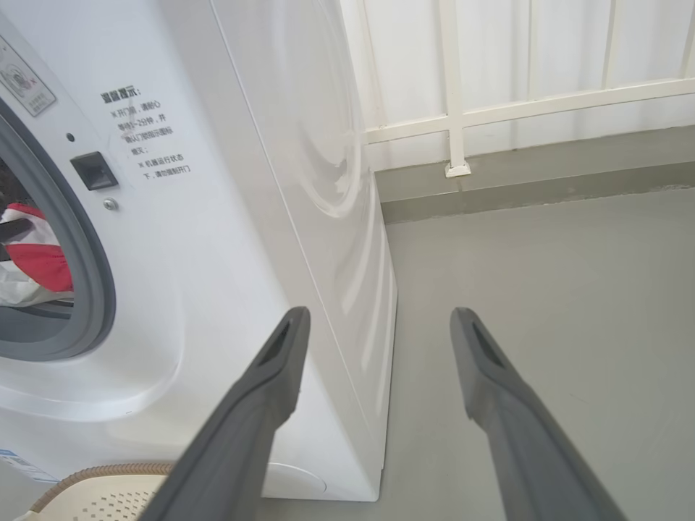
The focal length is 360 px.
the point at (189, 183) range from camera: 207mm
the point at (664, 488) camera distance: 367mm
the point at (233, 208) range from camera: 212mm
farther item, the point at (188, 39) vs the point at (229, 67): the point at (229, 67)
